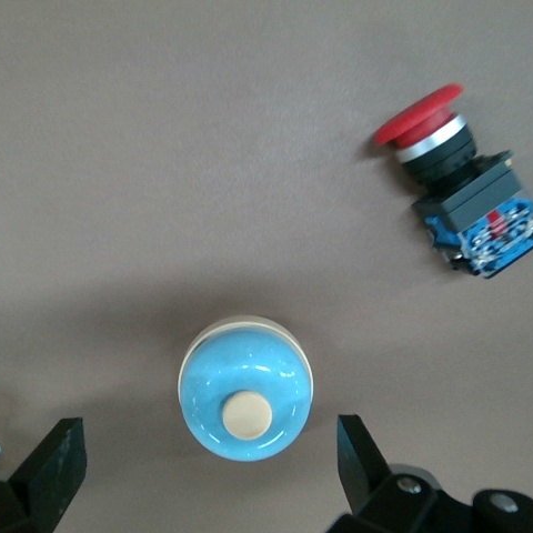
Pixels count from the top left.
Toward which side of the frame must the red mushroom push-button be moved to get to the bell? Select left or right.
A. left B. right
A
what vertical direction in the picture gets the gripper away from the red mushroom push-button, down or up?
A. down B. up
A
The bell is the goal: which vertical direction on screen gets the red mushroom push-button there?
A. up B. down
B
